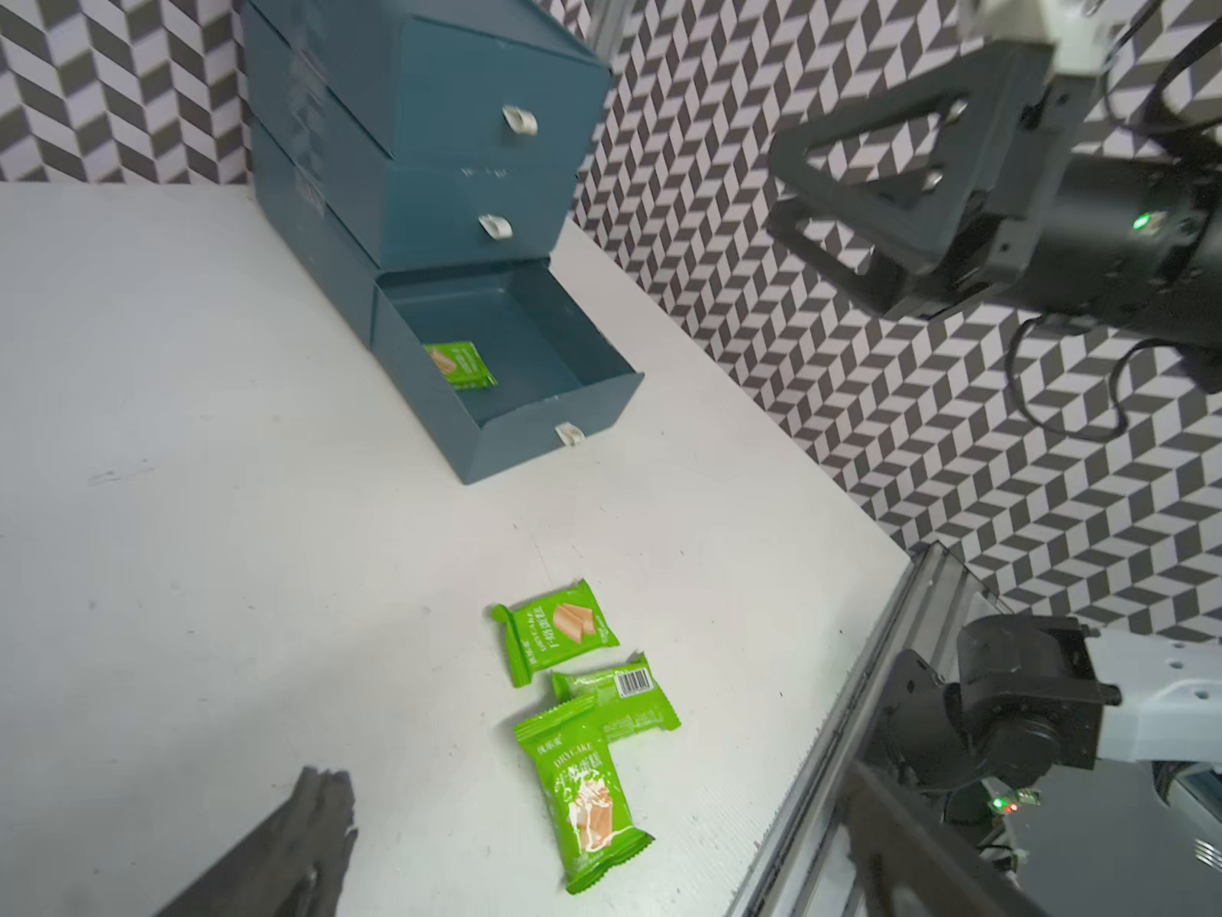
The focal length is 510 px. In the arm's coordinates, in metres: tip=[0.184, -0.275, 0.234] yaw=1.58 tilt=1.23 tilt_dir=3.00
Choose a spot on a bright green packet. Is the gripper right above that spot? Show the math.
Bright green packet: pixel (560, 737)
Where the gripper would land: (394, 908)
Error right in the image ≈ 0.079 m
Error up in the image ≈ 0.077 m
Image right, in the arm's axes = (cos(yaw), sin(yaw)) = (cos(1.58), sin(1.58)) = (-0.009, 1.000)
Image up, in the arm's axes = (-sin(yaw), cos(yaw)) = (-1.000, -0.009)
Move = error right · image right + error up · image up = 0.079 · (-0.009, 1.000) + 0.077 · (-1.000, -0.009) = (-0.078, 0.078) m
Target = tip + move = (0.184, -0.275) + (-0.078, 0.078) = (0.106, -0.197) m
Distance to move = √((-0.078)² + 0.078²) = 0.110 m
Lined up (within 0.02 m)? 0.110 ≥ 0.02, so no
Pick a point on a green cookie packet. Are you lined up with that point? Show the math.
Green cookie packet: pixel (636, 708)
Where the gripper would land: (394, 908)
Error right in the image ≈ 0.137 m
Error up in the image ≈ 0.104 m
Image right, in the arm's axes = (cos(yaw), sin(yaw)) = (cos(1.58), sin(1.58)) = (-0.009, 1.000)
Image up, in the arm's axes = (-sin(yaw), cos(yaw)) = (-1.000, -0.009)
Move = error right · image right + error up · image up = 0.137 · (-0.009, 1.000) + 0.104 · (-1.000, -0.009) = (-0.105, 0.136) m
Target = tip + move = (0.184, -0.275) + (-0.105, 0.136) = (0.079, -0.139) m
Distance to move = √((-0.105)² + 0.136²) = 0.172 m
Lined up (within 0.02 m)? 0.172 ≥ 0.02, so no
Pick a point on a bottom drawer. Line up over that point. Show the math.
Bottom drawer: pixel (478, 437)
Where the gripper would land: (394, 908)
Error right in the image ≈ -0.001 m
Error up in the image ≈ 0.258 m
Image right, in the arm's axes = (cos(yaw), sin(yaw)) = (cos(1.58), sin(1.58)) = (-0.009, 1.000)
Image up, in the arm's axes = (-sin(yaw), cos(yaw)) = (-1.000, -0.009)
Move = error right · image right + error up · image up = -0.001 · (-0.009, 1.000) + 0.258 · (-1.000, -0.009) = (-0.258, -0.003) m
Target = tip + move = (0.184, -0.275) + (-0.258, -0.003) = (-0.074, -0.278) m
Distance to move = √((-0.258)² + (-0.003)²) = 0.258 m
Lined up already (within 0.02 m)? 0.258 ≥ 0.02, so no
